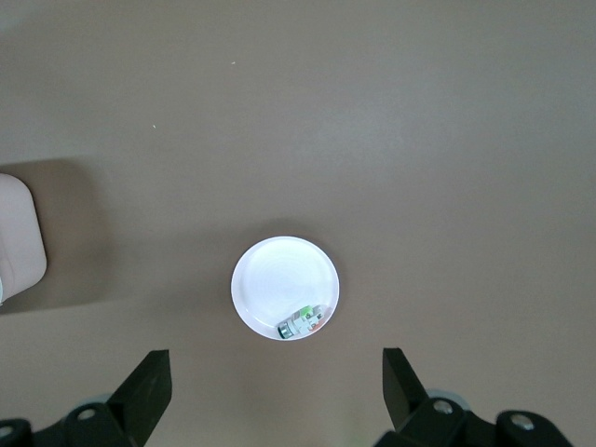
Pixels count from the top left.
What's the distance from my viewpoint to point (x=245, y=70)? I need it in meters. 0.580 m
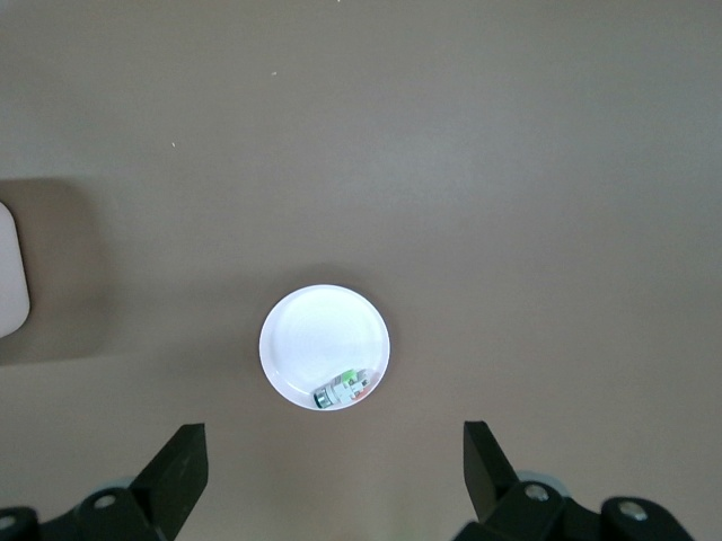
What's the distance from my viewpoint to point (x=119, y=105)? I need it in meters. 0.580 m
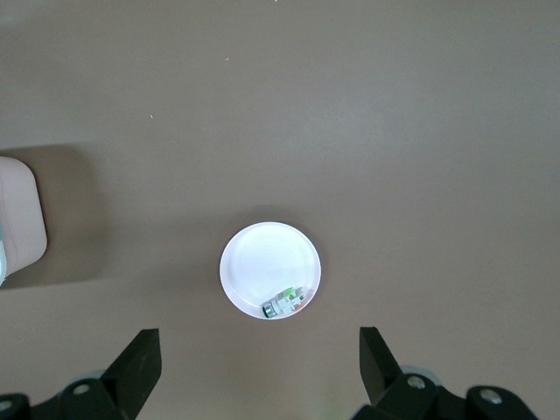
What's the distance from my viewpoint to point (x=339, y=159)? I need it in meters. 0.605 m
